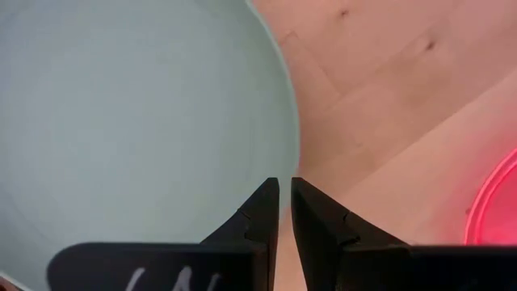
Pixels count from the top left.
Forward gap along the gripper's pointing direction between gripper tips and the pale green round plastic plate at (149, 118), in cm? No need to be exact. Digits only.
Answer:
6
hand lined up w/ the pale green round plastic plate at (149, 118) to within 4 centimeters? True or false?
Answer:
False.
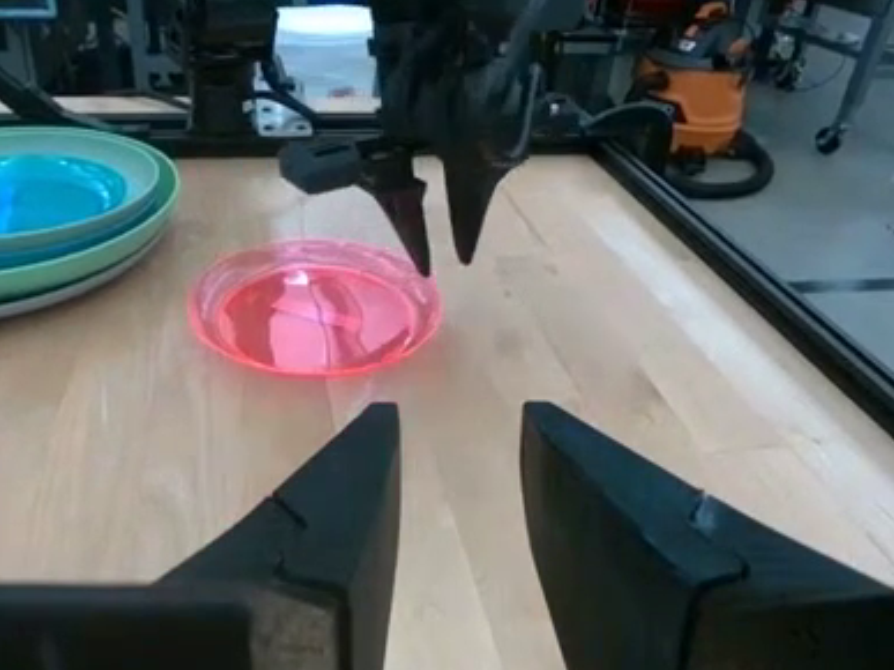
Forward gap along the gripper's pointing direction between gripper tips and the pink translucent plate at (313, 308), in cm? No need to be exact. Digits only.
Answer:
35
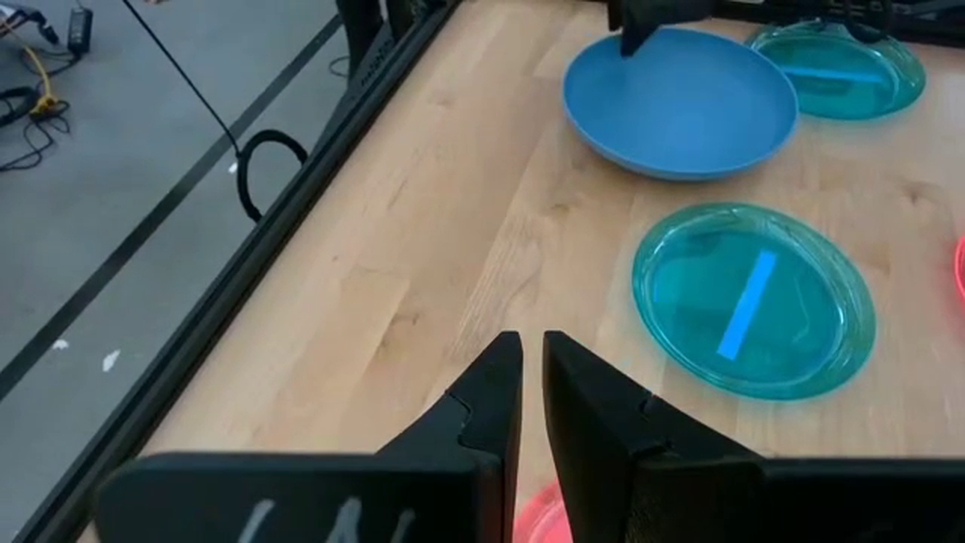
Forward gap along the gripper's pointing direction between gripper tips and the blue plate at (682, 110), in cm? No need to be exact. Digits only.
Answer:
38
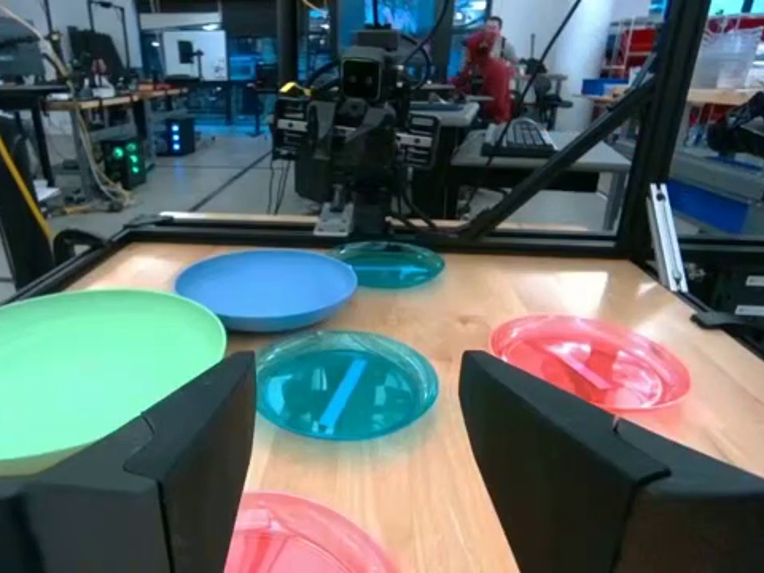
Forward gap along the gripper's pointing direction between gripper tips and the teal plate at (347, 384), in cm? No need to be exact. Digits only.
Answer:
28
